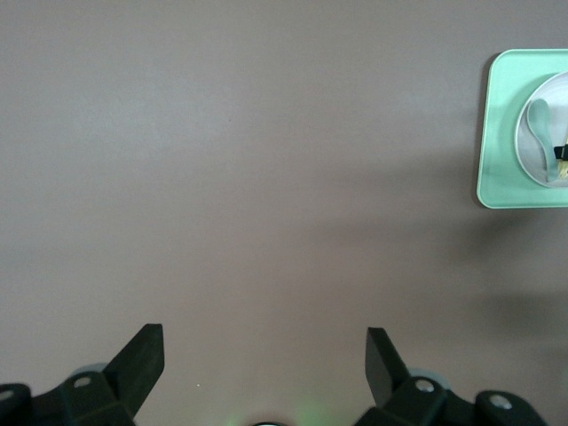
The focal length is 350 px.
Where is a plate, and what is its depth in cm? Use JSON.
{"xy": [553, 90], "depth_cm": 57.4}
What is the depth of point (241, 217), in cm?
61.1
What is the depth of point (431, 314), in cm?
66.4
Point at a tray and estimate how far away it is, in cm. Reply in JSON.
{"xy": [519, 70], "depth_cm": 57.2}
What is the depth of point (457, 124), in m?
0.591
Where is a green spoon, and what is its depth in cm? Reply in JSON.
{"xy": [539, 113], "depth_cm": 57.8}
